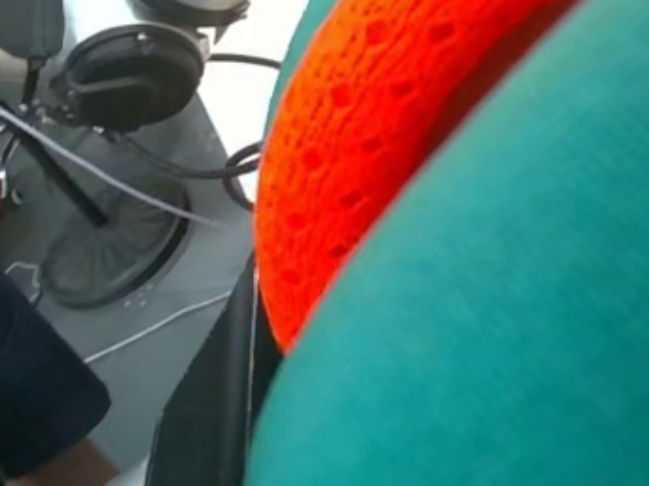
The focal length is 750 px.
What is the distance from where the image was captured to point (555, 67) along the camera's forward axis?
0.168ft

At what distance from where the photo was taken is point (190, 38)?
0.308 meters

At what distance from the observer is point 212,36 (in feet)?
1.041

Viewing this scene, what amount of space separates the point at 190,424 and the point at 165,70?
26.4cm

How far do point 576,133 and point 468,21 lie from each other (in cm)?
1.4

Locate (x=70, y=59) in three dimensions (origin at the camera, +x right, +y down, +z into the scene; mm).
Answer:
(-104, -75, 297)

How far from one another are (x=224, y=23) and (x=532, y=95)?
278 mm

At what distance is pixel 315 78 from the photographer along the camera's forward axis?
6.1cm

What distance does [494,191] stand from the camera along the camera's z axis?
5.2 cm

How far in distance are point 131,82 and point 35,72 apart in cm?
4.0

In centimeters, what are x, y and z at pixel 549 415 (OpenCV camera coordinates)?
(1.5, 1.1, 5.0)

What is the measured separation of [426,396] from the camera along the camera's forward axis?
0.053 meters

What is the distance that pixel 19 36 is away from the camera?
0.961 ft

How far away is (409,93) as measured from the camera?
60 millimetres

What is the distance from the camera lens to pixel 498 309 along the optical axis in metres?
0.051

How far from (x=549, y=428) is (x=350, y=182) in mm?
25

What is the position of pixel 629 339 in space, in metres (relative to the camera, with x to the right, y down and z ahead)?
(0.019, 0.006, 0.048)
